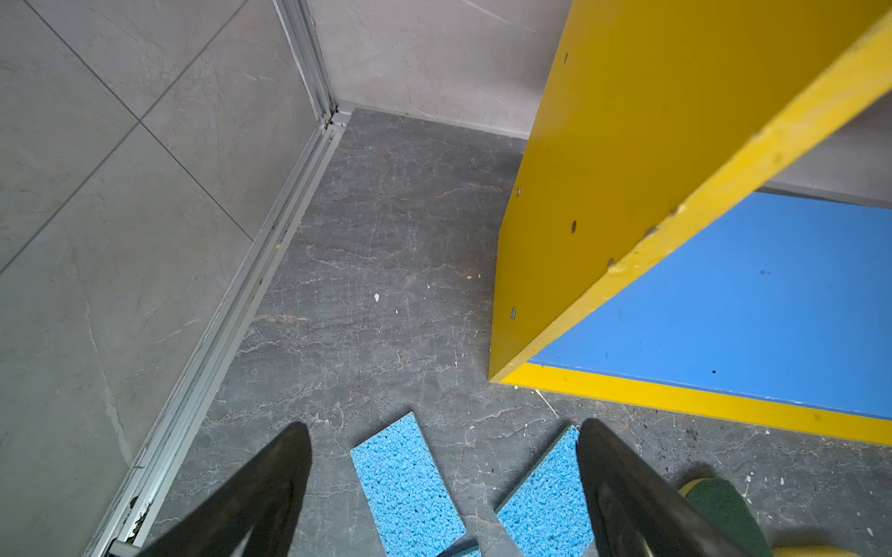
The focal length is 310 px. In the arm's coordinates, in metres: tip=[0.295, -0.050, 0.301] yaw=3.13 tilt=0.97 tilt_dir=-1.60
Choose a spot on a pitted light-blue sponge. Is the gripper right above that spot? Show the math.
Pitted light-blue sponge: at (419, 525)
Spot straight below the gripper: (437, 446)
Gap right in the image ~ -0.017 m
Gap up in the image ~ -0.064 m
Image right, in the arm's axes = (cos(yaw), sin(yaw)) = (cos(3.13), sin(3.13)) = (-1.000, 0.012)
Image up, in the arm's axes = (-sin(yaw), cos(yaw)) = (-0.012, -1.000)
Move = gap right * image right + gap up * image up = -0.017 * (-1.000, 0.012) + (-0.064) * (-0.012, -1.000) = (0.018, 0.064) m
New position = tip + move = (0.295, -0.050) + (0.018, 0.064) = (0.313, 0.014) m
Length of the move = sqrt(0.018**2 + 0.064**2) = 0.066 m
Lined up (within 0.02 m)? 0.066 >= 0.02, so no
